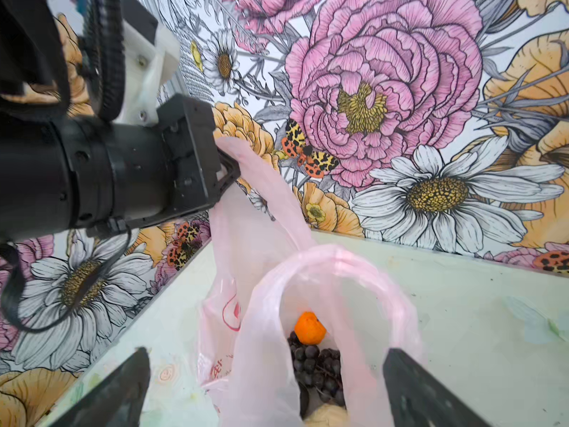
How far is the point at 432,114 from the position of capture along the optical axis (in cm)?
45.2

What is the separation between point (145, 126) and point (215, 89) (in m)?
0.557

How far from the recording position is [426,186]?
521mm

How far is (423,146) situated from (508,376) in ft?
1.213

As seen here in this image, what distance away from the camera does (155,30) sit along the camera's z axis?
0.565ft

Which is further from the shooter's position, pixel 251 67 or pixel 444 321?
pixel 251 67

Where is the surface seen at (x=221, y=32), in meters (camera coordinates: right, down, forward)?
(-0.145, -0.377, 0.548)

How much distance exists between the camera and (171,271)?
28.60 inches

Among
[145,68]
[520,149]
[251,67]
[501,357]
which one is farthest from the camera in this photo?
[251,67]

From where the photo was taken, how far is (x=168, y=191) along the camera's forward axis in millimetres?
152

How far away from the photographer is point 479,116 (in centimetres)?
42.5

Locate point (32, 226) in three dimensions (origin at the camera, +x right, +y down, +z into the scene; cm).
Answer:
(-12.0, 0.6, 10.5)

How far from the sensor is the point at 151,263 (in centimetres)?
66.4

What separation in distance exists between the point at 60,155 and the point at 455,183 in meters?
0.584

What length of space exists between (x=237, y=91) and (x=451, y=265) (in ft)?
2.029

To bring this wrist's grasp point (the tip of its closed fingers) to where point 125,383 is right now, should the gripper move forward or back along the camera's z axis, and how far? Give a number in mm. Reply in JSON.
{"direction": "back", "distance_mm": 21}

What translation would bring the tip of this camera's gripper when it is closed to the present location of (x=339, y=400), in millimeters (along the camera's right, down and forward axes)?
(84, 190, 237)

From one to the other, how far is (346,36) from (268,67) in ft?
0.565

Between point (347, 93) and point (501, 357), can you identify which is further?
point (347, 93)

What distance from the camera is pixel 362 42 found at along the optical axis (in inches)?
17.46

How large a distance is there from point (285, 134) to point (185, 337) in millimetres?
506

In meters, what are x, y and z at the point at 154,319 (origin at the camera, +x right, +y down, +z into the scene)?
(-0.324, 0.246, 0.560)

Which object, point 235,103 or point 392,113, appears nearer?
point 392,113

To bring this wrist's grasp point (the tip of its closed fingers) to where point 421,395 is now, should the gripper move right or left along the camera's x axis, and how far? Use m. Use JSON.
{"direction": "right", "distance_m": 0.048}

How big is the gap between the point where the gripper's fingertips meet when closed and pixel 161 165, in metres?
0.120

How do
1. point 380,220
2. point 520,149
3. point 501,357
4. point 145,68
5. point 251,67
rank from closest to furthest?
point 145,68 < point 501,357 < point 520,149 < point 251,67 < point 380,220

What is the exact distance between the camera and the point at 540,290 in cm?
46.1
